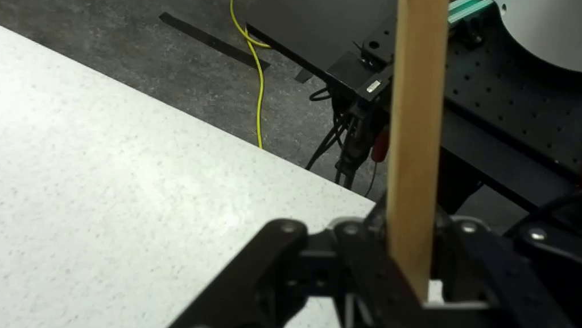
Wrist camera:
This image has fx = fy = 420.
* **front-most of the handle located at <420, 92>, pixel <554, 199>:** the handle located at <420, 92>
* **pixel <580, 122> depth value:** 39.4 cm
* **depth at pixel <305, 127>:** 135.1 cm
* **farther object (pixel <313, 262> | pixel <157, 38>):** pixel <157, 38>
* **pixel <193, 110> depth (from camera):** 138.0 cm
